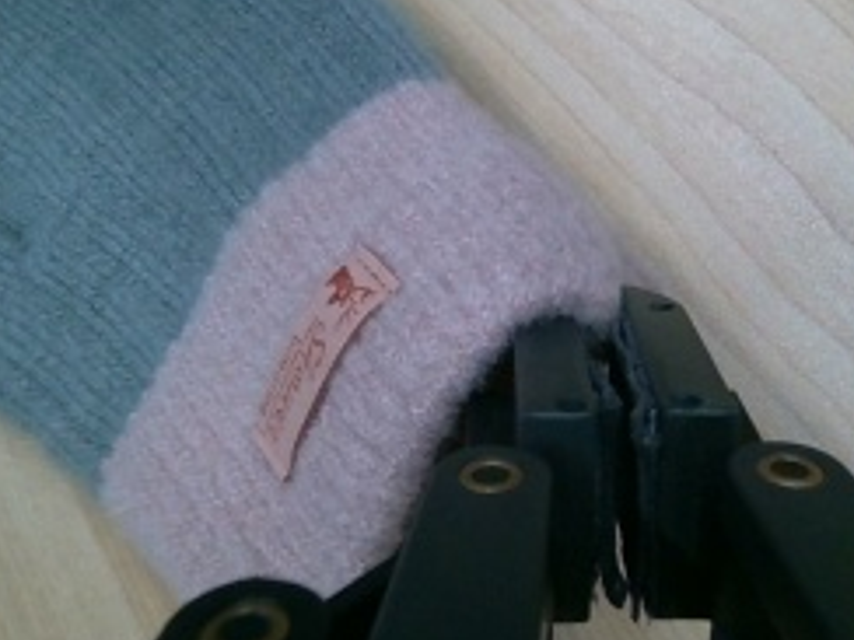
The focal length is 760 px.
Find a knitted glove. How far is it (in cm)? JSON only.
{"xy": [187, 127], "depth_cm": 13.0}
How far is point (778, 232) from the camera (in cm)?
14.1
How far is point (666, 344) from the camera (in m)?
0.088
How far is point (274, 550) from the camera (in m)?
0.098
